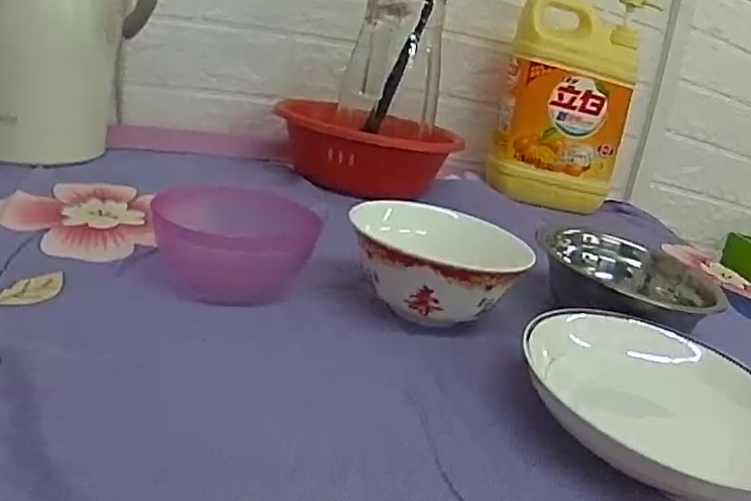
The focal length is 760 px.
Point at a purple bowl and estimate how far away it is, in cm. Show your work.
Pixel: (236, 243)
Edge pixels: (156, 245), (316, 245)
Apparent size = 316 - 156 = 160 px
True size ≈ 8.7 cm
Depth = focal length · true size / apparent size = 760 · 8.7 / 160 = 41.3 cm
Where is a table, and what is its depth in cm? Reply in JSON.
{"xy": [171, 421], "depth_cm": 30.5}
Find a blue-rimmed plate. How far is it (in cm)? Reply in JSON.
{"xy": [671, 405], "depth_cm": 38.7}
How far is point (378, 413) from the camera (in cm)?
33.9
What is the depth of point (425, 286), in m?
0.398
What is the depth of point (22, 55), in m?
0.568
